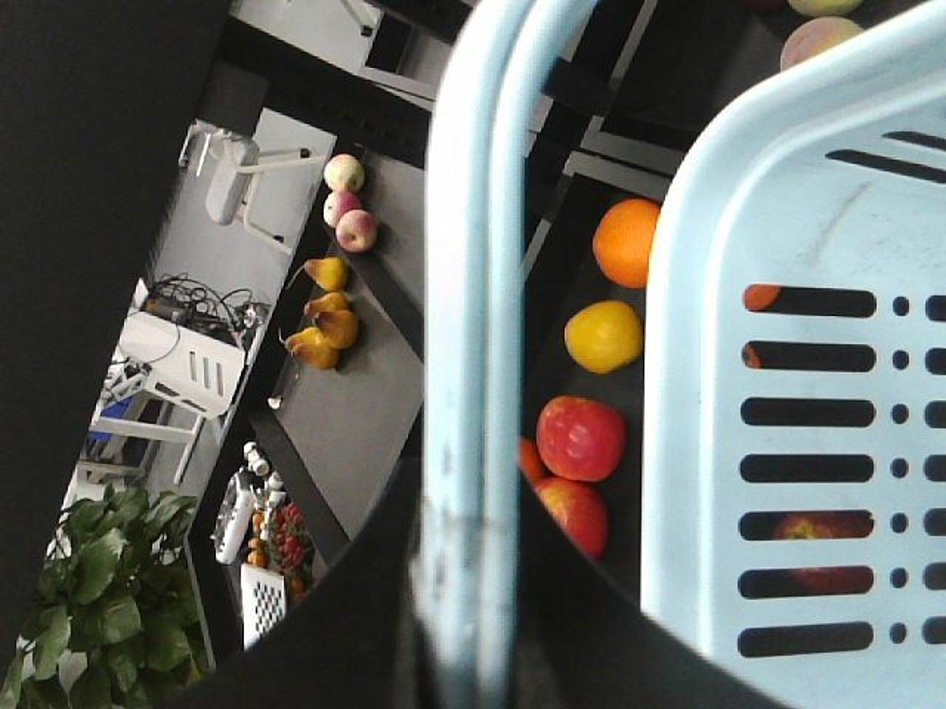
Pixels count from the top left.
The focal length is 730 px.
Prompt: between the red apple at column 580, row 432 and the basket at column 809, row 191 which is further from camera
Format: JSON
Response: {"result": "red apple"}

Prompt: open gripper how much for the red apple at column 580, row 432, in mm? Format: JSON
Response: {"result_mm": 91}

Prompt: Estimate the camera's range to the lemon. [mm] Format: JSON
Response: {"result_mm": 770}

